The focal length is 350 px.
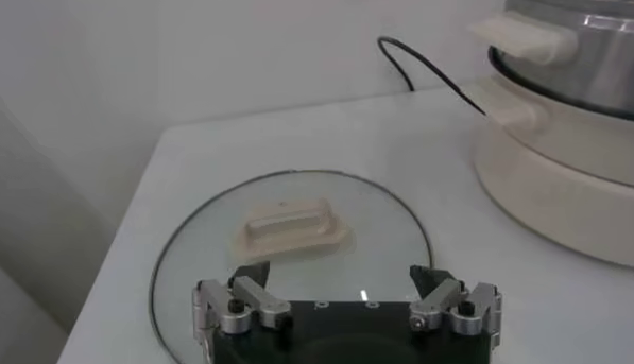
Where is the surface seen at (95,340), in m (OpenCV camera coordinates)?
(-0.197, 0.140, 0.309)

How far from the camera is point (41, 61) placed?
1.743 ft

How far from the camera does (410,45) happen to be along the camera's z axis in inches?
23.38

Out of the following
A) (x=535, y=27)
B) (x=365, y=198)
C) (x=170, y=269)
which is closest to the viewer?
(x=535, y=27)

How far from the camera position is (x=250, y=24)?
1.782 ft

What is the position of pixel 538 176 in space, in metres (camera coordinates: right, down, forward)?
(0.208, -0.005, 0.322)

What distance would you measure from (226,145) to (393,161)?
10.06 inches

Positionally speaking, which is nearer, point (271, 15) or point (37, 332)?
point (271, 15)

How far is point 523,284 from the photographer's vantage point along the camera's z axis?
0.310 meters

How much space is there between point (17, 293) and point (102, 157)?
25.8 centimetres

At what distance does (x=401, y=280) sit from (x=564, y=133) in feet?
0.615

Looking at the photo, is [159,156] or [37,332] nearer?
[159,156]

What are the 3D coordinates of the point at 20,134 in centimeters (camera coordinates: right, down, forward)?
(-49.6, -8.0, 58.8)

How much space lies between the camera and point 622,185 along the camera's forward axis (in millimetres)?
276

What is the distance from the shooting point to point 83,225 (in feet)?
2.339

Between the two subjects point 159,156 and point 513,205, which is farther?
point 159,156

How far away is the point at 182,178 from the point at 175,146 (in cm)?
9.7

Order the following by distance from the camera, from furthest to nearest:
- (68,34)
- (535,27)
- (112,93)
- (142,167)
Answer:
(142,167) > (112,93) > (68,34) > (535,27)

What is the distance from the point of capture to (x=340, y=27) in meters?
0.562

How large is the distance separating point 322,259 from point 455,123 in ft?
1.094

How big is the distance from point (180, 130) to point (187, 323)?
15.21 inches

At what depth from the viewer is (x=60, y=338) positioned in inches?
24.94

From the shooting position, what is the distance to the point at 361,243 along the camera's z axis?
14.09 inches
